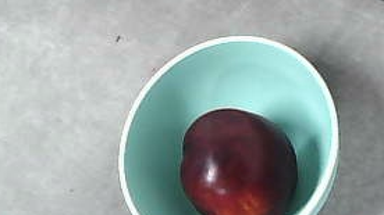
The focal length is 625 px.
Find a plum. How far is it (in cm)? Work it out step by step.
Pixel: (240, 167)
Opposite edges: (180, 163), (297, 175)
Span in the image = sqrt((297 - 180)^2 + (175 - 163)^2) = 118 px
Actual span ≈ 6.1 cm
Depth = focal length * actual span / span in the image = 625 * 6.1 / 118 = 32.3 cm
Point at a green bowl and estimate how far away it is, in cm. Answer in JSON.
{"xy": [159, 115], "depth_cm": 36.0}
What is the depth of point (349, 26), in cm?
37.3
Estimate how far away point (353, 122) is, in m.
0.35
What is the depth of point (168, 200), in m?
0.35
